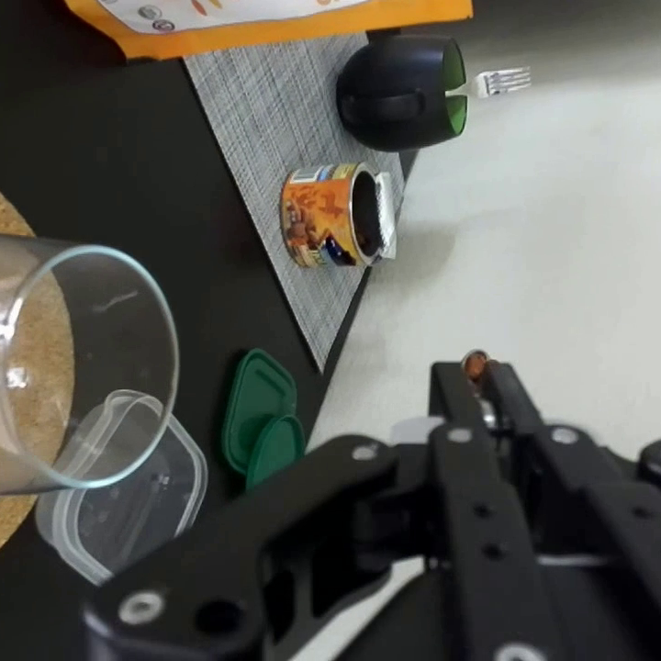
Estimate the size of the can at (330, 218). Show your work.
Real size ≈ 7.7 cm
Edge pixels: (329, 165), (332, 263)
Size in the image = √((332 - 329)² + (263 - 165)²) = 98 px
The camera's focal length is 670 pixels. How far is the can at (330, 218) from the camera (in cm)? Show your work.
Depth = focal length × real size / size in the image = 670 × 7.7 / 98 = 52.6 cm
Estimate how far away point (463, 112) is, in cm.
65.1
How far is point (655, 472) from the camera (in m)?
0.117
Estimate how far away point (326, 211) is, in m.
0.519
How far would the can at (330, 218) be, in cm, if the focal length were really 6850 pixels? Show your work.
Depth = focal length × real size / size in the image = 6850 × 7.7 / 98 = 538.2 cm
